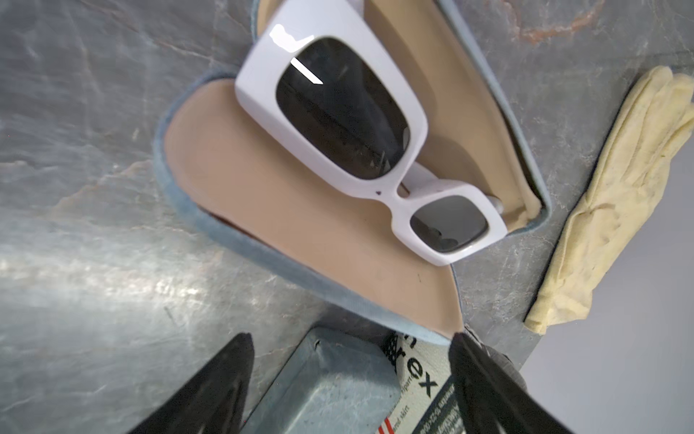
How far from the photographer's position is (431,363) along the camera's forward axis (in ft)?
0.520

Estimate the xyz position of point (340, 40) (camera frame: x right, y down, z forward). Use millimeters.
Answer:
(-2, -47, 73)

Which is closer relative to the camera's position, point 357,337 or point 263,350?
point 263,350

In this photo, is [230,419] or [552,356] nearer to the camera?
[230,419]

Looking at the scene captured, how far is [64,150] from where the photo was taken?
8.6cm

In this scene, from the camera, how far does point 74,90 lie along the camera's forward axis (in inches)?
3.22

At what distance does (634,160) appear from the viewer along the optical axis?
8.80 inches

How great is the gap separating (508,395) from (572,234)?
249mm

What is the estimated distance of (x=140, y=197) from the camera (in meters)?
0.098

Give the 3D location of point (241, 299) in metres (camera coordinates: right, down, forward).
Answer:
(-0.057, 0.044, 0.130)

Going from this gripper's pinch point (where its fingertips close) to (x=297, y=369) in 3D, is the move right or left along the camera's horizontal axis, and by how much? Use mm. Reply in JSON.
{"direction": "left", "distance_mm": 31}

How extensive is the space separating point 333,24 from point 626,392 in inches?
18.89

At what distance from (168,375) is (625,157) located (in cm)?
37.9

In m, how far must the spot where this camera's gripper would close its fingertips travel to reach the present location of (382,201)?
0.058

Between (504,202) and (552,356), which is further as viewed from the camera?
(552,356)

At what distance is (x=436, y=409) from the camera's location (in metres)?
0.152

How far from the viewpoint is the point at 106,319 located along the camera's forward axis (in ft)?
0.353

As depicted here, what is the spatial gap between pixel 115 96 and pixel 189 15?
0.123 ft

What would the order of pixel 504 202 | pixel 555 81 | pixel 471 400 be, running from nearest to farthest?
pixel 471 400, pixel 504 202, pixel 555 81

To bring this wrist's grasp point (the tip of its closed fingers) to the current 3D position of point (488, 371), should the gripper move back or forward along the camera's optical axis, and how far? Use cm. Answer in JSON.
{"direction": "back", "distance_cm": 2.8}

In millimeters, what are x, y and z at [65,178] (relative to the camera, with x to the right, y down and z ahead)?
(-103, -11, 88)

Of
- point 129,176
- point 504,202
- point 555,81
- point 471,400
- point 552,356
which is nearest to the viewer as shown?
point 471,400

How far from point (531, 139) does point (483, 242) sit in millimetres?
93

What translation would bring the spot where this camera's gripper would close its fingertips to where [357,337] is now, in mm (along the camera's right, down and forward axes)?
(6, 35, 81)

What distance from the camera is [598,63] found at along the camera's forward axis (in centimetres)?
17.8

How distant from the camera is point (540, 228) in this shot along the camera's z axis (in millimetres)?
220

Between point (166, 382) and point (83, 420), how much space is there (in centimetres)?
3.6
